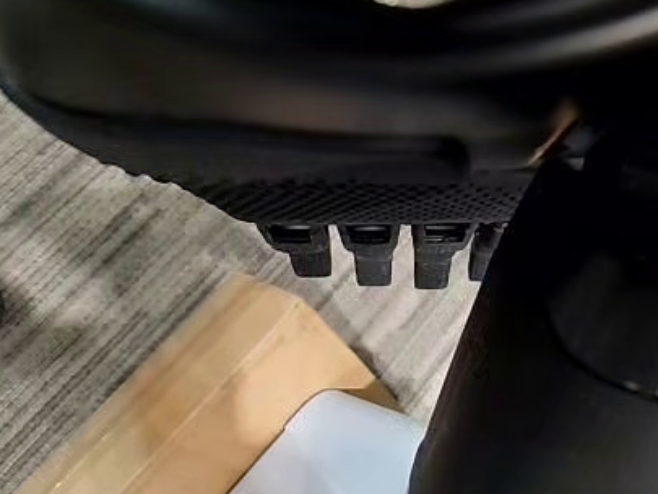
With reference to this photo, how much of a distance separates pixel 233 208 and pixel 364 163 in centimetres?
3.6

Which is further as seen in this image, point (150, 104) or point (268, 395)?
point (268, 395)

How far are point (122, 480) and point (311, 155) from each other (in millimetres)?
473

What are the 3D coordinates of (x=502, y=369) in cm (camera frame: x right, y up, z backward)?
(2.2, -1.6, -6.0)

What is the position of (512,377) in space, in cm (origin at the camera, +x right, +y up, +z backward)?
(2.3, -1.7, -5.9)

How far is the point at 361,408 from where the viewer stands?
451 mm

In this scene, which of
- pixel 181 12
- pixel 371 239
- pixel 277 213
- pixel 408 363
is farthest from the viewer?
pixel 408 363

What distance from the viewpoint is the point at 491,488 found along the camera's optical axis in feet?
0.206

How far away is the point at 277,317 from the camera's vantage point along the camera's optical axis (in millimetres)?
508

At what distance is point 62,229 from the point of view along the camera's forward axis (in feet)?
1.929

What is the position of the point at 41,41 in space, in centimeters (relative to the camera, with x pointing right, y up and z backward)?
(-2.7, 1.9, -5.6)

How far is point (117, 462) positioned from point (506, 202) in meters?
0.492

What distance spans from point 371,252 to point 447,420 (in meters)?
0.087

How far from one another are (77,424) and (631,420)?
26.11 inches

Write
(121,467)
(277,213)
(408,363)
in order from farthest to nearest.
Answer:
1. (408,363)
2. (121,467)
3. (277,213)

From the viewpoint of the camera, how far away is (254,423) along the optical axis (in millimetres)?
490

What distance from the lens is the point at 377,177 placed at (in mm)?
73

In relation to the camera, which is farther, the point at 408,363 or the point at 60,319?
the point at 408,363

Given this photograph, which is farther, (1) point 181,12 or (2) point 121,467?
(2) point 121,467

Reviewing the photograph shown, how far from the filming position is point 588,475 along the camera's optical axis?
0.185 ft

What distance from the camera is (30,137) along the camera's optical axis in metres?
0.575

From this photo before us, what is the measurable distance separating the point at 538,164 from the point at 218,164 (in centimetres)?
4.1

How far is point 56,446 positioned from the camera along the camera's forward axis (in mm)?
595
